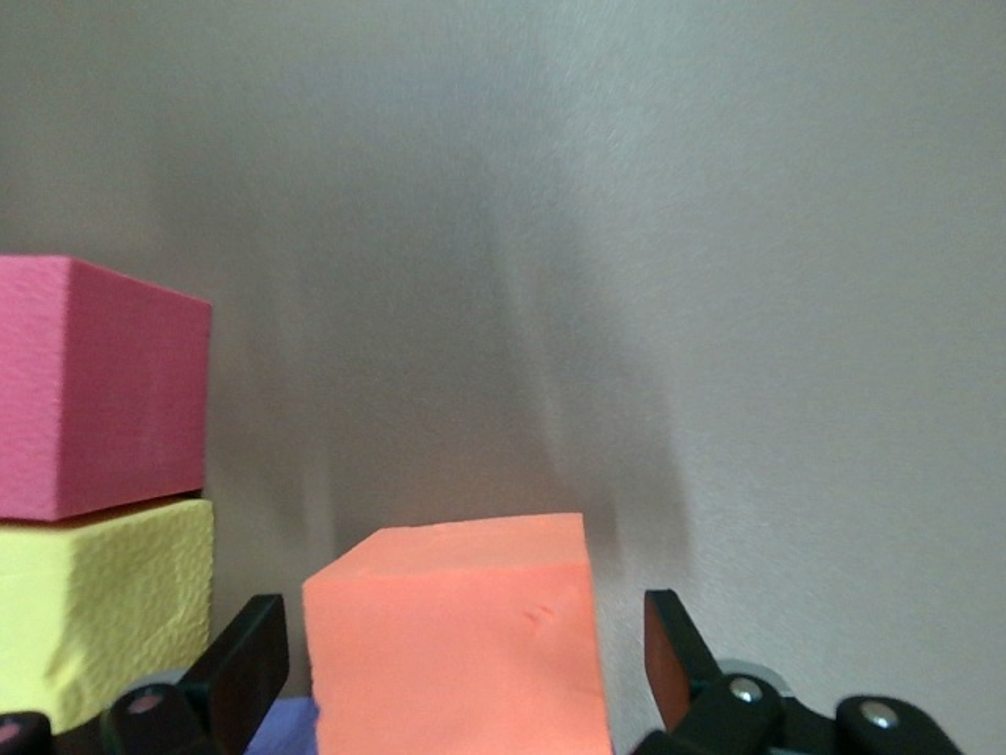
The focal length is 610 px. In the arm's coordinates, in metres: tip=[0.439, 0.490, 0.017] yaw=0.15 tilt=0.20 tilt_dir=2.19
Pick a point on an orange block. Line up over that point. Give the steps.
Orange block: pixel (456, 639)
Spot straight below the gripper: (466, 601)
Error right in the image ~ 0.005 m
Error up in the image ~ 0.006 m (measured parallel to the ground, though from here the point appears below the landing spot)
Image right, in the arm's axes = (cos(yaw), sin(yaw)) = (cos(0.15), sin(0.15)) = (0.989, 0.149)
Image up, in the arm's axes = (-sin(yaw), cos(yaw)) = (-0.149, 0.989)
Move = error right * image right + error up * image up = 0.005 * (0.989, 0.149) + 0.006 * (-0.149, 0.989) = (0.004, 0.007) m
Target = tip + move = (0.439, 0.490) + (0.004, 0.007) = (0.443, 0.497) m
Length of the move = sqrt(0.004**2 + 0.007**2) = 0.008 m
Lined up before moving (within 0.02 m)? 0.008 < 0.02, so yes
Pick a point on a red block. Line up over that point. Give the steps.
Red block: pixel (95, 386)
Spot straight below the gripper: (466, 601)
Error right in the image ~ -0.086 m
Error up in the image ~ 0.058 m
Image right, in the arm's axes = (cos(yaw), sin(yaw)) = (cos(0.15), sin(0.15)) = (0.989, 0.149)
Image up, in the arm's axes = (-sin(yaw), cos(yaw)) = (-0.149, 0.989)
Move = error right * image right + error up * image up = -0.086 * (0.989, 0.149) + 0.058 * (-0.149, 0.989) = (-0.094, 0.045) m
Target = tip + move = (0.439, 0.490) + (-0.094, 0.045) = (0.345, 0.535) m
Length of the move = sqrt((-0.094)**2 + 0.045**2) = 0.104 m
Lined up before moving (within 0.02 m)? 0.104 >= 0.02, so no
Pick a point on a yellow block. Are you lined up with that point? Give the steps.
Yellow block: pixel (95, 606)
Spot straight below the gripper: (466, 601)
Error right in the image ~ -0.086 m
Error up in the image ~ 0.006 m
Image right, in the arm's axes = (cos(yaw), sin(yaw)) = (cos(0.15), sin(0.15)) = (0.989, 0.149)
Image up, in the arm's axes = (-sin(yaw), cos(yaw)) = (-0.149, 0.989)
Move = error right * image right + error up * image up = -0.086 * (0.989, 0.149) + 0.006 * (-0.149, 0.989) = (-0.086, -0.007) m
Target = tip + move = (0.439, 0.490) + (-0.086, -0.007) = (0.353, 0.483) m
Length of the move = sqrt((-0.086)**2 + (-0.007)**2) = 0.086 m
Lined up (within 0.02 m)? 0.086 >= 0.02, so no
